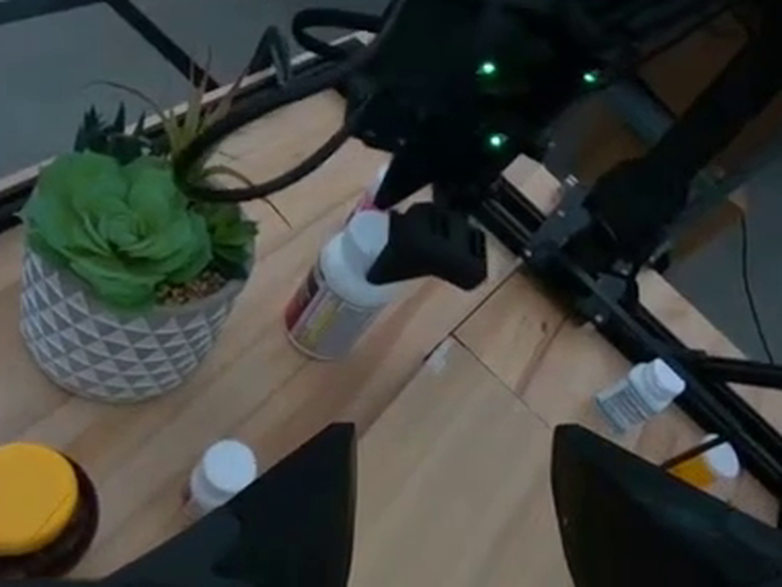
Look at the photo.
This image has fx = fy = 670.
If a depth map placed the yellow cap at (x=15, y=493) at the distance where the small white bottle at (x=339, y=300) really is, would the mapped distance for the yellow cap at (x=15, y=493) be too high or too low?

Too high.

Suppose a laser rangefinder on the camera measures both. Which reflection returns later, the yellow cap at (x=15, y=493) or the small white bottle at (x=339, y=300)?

The small white bottle.

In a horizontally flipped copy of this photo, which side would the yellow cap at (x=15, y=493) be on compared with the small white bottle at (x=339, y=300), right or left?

Right.

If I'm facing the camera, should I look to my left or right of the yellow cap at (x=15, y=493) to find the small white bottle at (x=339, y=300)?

Left.

